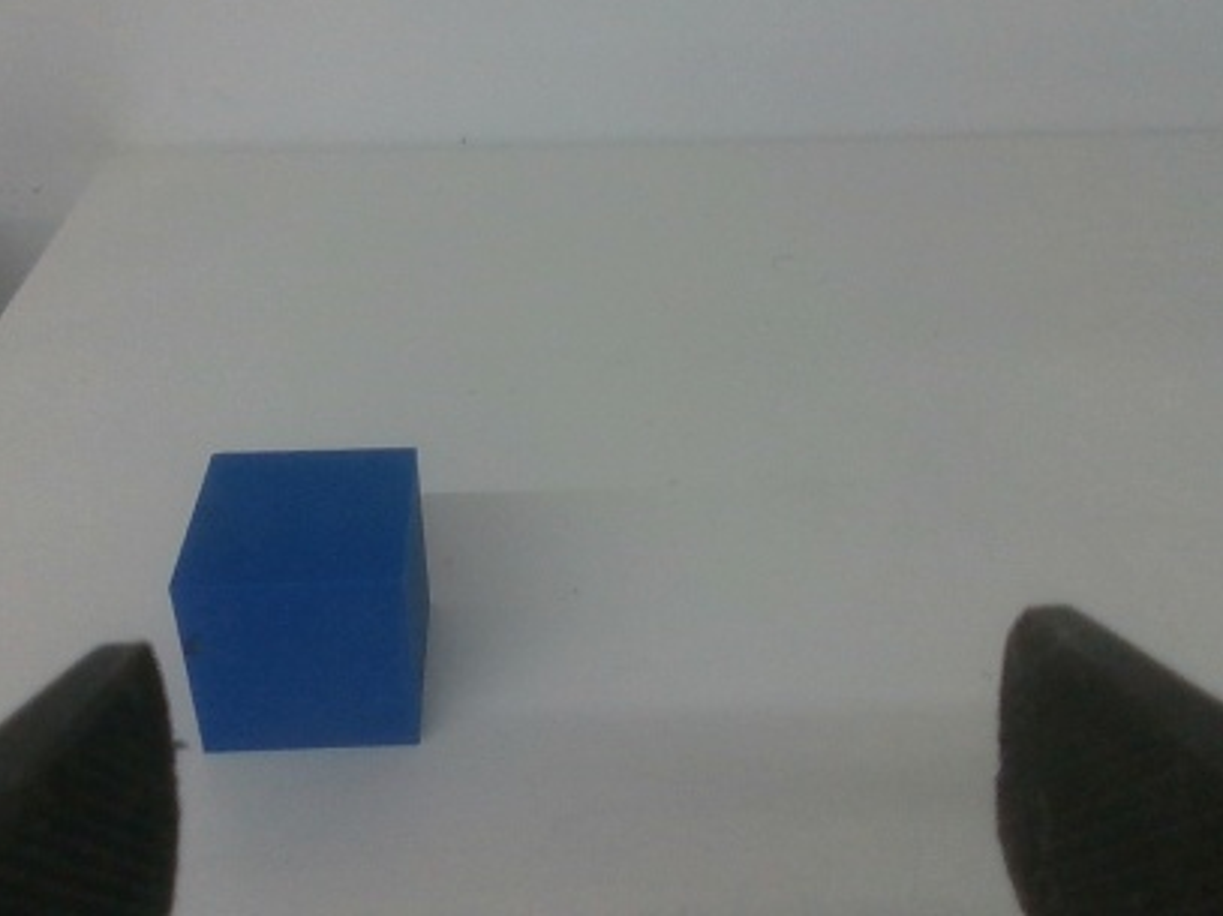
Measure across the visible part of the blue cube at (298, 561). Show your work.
Physical size: about 7.1 cm
Endpoints: (294, 450), (306, 750)
Apparent size = sqrt((306 - 294)^2 + (750 - 450)^2) = 300 px
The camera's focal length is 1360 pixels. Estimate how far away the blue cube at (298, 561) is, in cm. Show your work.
Depth = focal length * physical size / apparent size = 1360 * 7.1 / 300 = 32.2 cm
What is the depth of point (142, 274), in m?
0.536
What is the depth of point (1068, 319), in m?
0.484
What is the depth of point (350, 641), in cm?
30.6
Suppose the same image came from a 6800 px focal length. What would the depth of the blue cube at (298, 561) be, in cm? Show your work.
Depth = focal length * physical size / apparent size = 6800 * 7.1 / 300 = 160.9 cm
